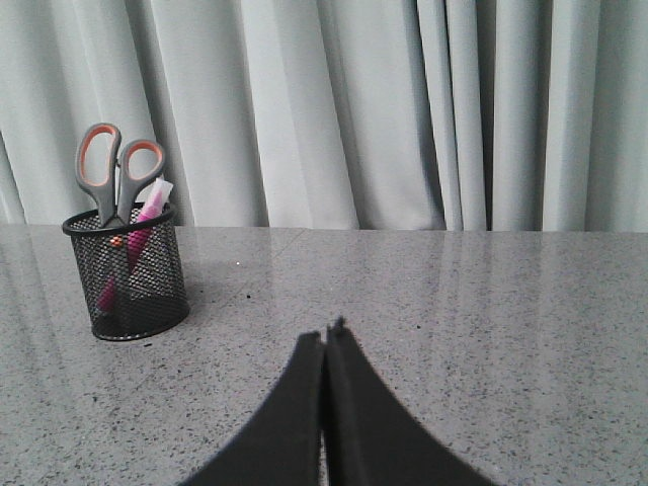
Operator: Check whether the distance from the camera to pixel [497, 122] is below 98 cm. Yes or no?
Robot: yes
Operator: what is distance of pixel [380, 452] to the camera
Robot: around 6.7 cm
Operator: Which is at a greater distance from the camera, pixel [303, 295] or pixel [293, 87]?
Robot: pixel [293, 87]
